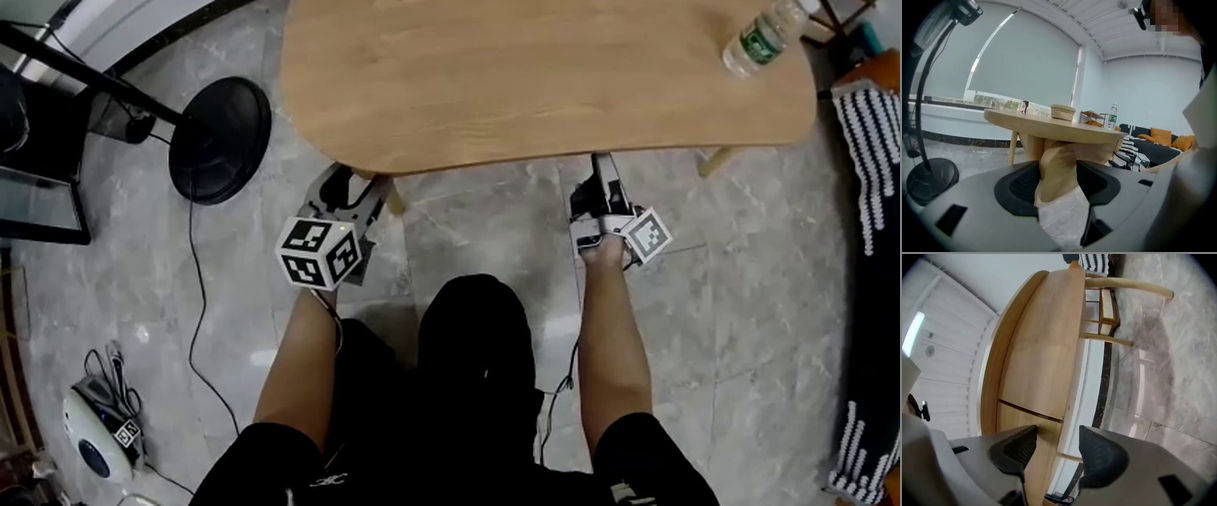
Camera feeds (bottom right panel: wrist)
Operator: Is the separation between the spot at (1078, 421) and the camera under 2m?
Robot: yes
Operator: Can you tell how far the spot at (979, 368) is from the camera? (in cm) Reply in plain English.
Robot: The spot at (979, 368) lies at roughly 167.9cm from the camera.
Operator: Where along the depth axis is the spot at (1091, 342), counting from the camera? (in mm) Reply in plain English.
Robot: From the viewpoint of this photo, the spot at (1091, 342) is 1067mm away.
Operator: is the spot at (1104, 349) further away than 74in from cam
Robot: no
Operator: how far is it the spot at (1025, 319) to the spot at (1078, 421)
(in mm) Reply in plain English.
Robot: Taking depth into account, the spot at (1025, 319) and the spot at (1078, 421) are 1076mm apart.
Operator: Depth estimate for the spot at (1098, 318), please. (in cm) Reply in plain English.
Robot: The spot at (1098, 318) has a depth from the camera of 107.0cm.
